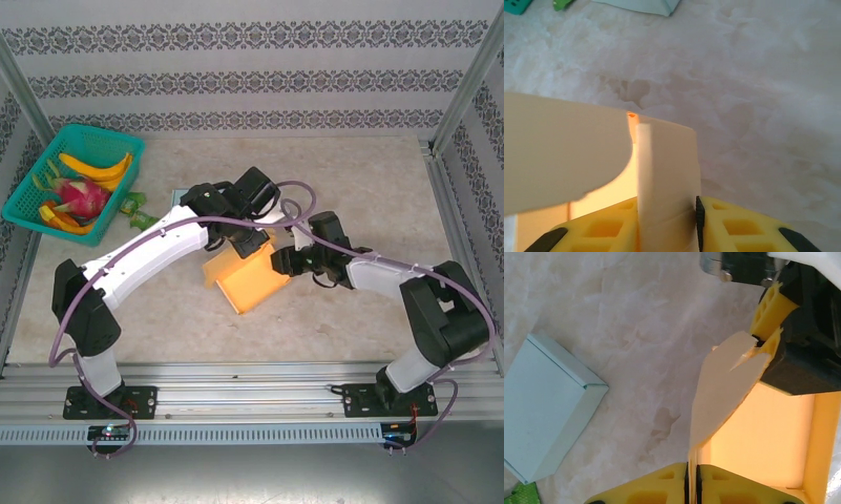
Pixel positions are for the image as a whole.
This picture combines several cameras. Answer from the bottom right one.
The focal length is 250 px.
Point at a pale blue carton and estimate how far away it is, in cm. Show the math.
Pixel: (545, 412)
Edges: (504, 465), (573, 355)
Span in pixels = sqrt((573 - 504)**2 + (465 - 355)**2) = 130 px
Physical span ~ 15.8 cm
Distance from the camera = focal length * physical span / span in pixels = 250 * 15.8 / 130 = 30.4 cm
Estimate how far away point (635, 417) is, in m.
0.31
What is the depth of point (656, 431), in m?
0.30
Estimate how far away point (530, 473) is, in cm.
29.4
